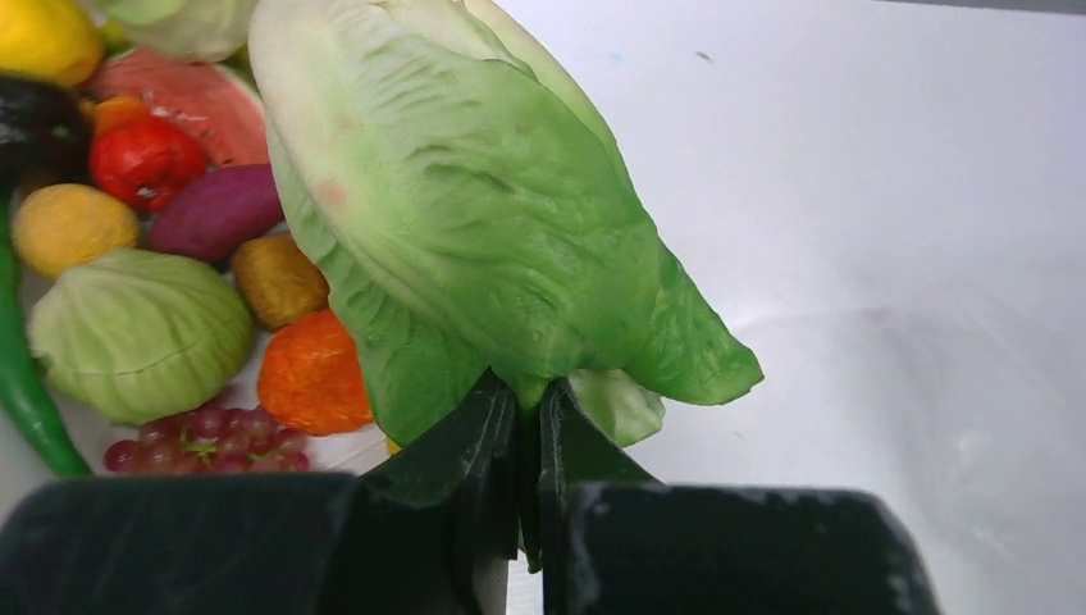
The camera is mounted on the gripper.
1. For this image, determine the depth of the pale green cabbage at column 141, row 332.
10.7 in
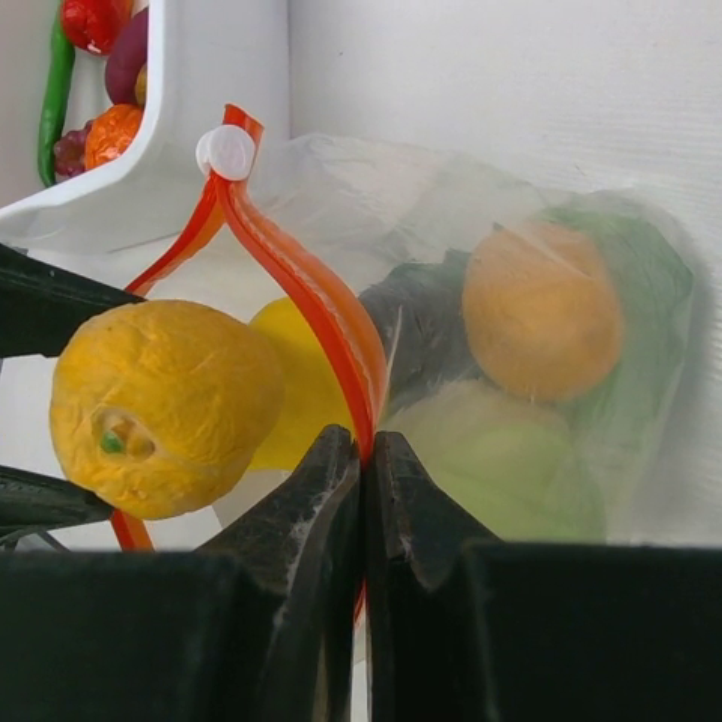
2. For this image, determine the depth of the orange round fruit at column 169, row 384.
6.1 in
